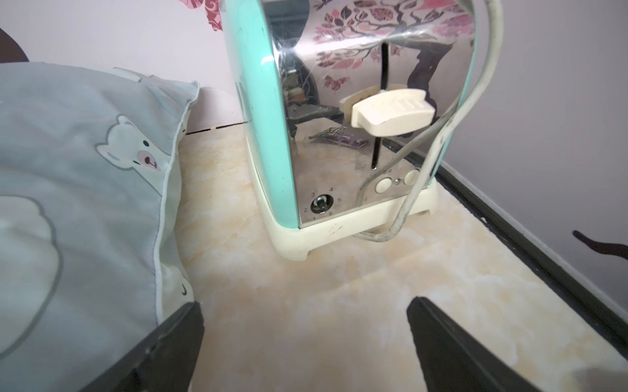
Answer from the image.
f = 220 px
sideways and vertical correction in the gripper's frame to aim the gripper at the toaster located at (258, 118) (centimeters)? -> 3.0 centimeters left, 6.6 centimeters up
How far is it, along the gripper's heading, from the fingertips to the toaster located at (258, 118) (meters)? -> roughly 0.071 meters
